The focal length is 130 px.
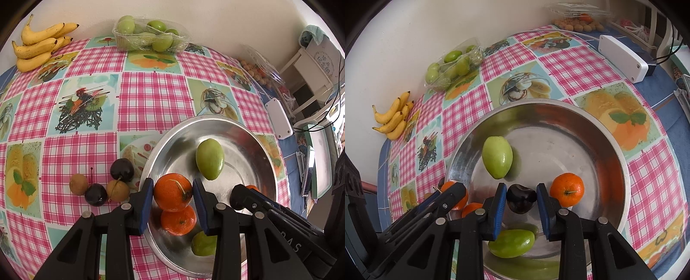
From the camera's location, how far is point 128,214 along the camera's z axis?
7.3cm

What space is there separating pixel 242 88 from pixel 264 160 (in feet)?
0.70

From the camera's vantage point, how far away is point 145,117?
0.624ft

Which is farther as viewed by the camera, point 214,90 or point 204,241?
point 214,90

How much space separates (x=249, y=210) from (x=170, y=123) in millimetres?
159

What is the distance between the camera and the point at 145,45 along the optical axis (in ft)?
0.73

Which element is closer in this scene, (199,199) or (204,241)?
(199,199)

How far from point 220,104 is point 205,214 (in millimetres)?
228

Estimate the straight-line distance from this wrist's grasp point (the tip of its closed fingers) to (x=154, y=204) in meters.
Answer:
0.04

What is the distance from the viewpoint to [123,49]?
0.727 feet

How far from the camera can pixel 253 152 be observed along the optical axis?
20.7 cm

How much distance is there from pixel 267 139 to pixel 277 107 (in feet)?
0.39

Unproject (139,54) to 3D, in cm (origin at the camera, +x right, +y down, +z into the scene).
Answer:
(-7.2, -21.0, 23.6)

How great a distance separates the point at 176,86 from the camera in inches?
8.95

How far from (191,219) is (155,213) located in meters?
0.04

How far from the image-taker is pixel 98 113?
6.73 inches

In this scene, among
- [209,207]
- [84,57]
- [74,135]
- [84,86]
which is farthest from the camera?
[84,57]

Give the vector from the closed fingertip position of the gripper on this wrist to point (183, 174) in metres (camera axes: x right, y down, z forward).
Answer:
(0.016, 0.001, 0.044)

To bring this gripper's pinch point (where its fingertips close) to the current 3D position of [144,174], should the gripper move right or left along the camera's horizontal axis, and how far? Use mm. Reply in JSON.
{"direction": "left", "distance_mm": 27}

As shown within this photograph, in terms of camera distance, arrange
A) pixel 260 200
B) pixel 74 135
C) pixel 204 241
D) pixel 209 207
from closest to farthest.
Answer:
pixel 209 207, pixel 260 200, pixel 204 241, pixel 74 135

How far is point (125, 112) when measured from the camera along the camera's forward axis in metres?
0.18

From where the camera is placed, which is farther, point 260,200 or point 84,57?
point 84,57

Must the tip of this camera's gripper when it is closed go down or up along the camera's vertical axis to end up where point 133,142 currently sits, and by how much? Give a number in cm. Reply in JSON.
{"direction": "up", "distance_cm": 4.3}

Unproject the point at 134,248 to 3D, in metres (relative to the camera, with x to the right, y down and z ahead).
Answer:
(-0.046, 0.125, 0.124)

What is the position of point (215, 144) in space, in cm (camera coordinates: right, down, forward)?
(5.6, -0.5, 16.6)

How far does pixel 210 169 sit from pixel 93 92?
21.5 cm

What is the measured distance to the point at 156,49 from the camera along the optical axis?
246 millimetres
